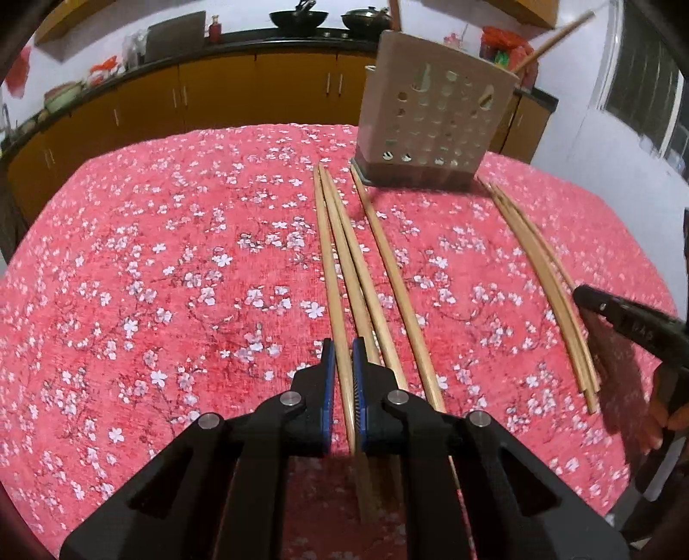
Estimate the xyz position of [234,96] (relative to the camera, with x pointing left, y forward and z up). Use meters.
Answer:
(0.515, 0.958, 0.868)

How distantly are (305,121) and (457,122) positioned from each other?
1.208 m

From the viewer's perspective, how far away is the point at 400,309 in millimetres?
148

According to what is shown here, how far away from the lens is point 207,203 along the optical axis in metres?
0.193

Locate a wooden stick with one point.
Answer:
[555, 38]

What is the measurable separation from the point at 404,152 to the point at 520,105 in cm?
174.1

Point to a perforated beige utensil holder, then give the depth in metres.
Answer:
[435, 116], 0.183 metres

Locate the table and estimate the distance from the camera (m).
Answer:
[150,258], 0.150 m

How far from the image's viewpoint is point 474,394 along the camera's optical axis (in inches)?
4.74

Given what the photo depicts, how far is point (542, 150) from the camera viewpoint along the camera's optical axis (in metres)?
1.379

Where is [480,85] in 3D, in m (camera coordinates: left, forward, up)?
(-0.116, 0.157, 0.164)

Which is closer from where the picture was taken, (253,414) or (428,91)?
(253,414)

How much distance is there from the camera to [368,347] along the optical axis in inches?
5.15

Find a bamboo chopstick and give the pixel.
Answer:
(339, 344)

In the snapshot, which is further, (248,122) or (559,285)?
(248,122)

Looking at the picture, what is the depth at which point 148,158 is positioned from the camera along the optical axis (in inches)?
9.55

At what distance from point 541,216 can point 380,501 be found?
340mm

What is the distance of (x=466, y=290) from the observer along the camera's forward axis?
16.6 centimetres

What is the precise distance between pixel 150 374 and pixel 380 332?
0.409 feet

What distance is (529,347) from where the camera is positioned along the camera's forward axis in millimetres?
141

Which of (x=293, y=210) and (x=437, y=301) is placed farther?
(x=293, y=210)
